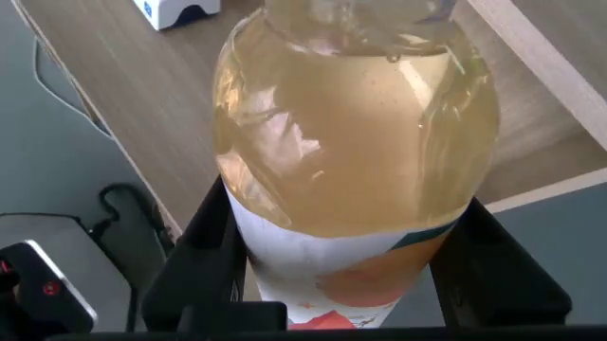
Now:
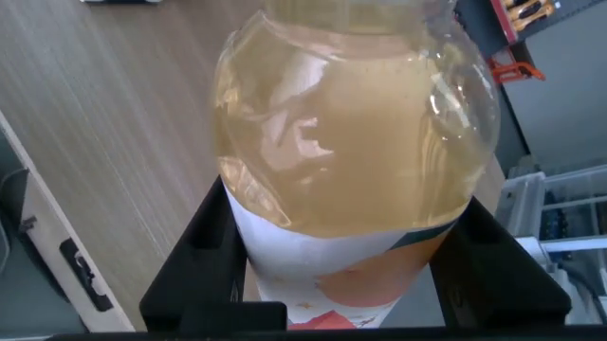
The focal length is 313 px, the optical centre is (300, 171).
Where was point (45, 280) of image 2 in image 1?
hidden
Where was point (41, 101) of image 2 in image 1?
[140, 122]
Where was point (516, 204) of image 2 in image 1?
out of view
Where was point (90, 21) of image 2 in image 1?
[167, 49]
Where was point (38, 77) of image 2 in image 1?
[136, 103]
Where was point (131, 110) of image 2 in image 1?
[209, 114]
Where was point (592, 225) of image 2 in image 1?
out of view
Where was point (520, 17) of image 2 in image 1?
out of view
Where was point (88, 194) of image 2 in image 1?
[184, 192]
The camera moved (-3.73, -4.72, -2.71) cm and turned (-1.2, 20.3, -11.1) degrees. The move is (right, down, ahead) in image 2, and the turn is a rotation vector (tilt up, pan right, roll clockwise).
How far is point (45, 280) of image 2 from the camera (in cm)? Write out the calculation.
Same point in image 1: hidden, so can't triangulate
Estimated depth ≈ 82.3 cm
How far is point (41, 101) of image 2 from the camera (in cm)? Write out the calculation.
Same point in image 1: (140, 122)
Lens distortion: small
Without the rotation = (140, 122) rotated by (1.2, -20.3, 11.1) degrees = (-21, 47)
Disparity in x = -21 - 41 = -62 px
Pixels from centre = -21 - 300 = -321 px
Depth = (focal length * move right - pixels from centre * move ahead) / disparity = (313 * (-3.73) - (-321) * (-2.71)) / (-62) = (-1167.49 - 869.91) / (-62) = -2037.4 / (-62) = 32.9 cm
